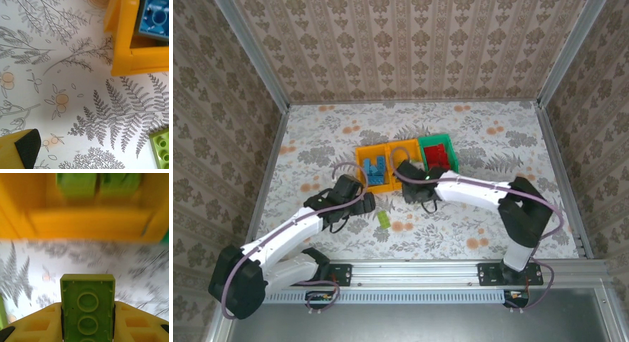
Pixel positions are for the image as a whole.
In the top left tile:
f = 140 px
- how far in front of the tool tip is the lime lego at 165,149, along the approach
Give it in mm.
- The lime lego at 165,149 lies ahead of the gripper tips, along the gripper axis, by 36mm.
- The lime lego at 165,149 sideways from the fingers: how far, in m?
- The off-center distance of the lime lego at 165,149 from the gripper centerline is 0.068m to the right.
